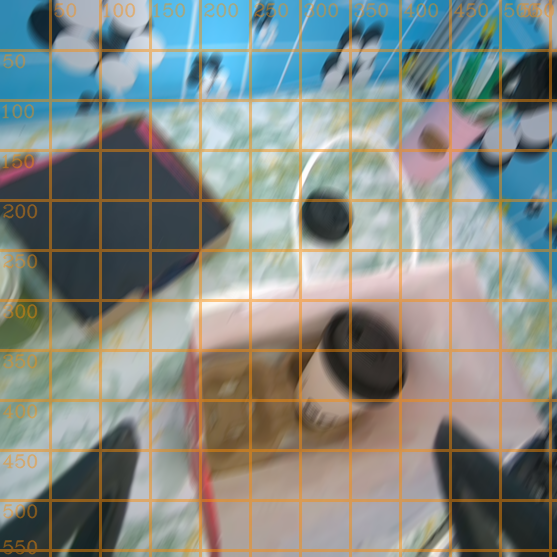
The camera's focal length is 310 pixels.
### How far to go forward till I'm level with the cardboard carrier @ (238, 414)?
6.3 inches

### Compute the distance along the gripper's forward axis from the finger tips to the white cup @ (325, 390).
5.3 inches

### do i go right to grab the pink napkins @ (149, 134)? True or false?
false

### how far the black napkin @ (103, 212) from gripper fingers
13.9 inches

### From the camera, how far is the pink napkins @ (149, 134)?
16.1 inches

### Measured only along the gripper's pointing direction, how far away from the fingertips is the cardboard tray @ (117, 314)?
8.5 inches

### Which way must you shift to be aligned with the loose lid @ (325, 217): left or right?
right

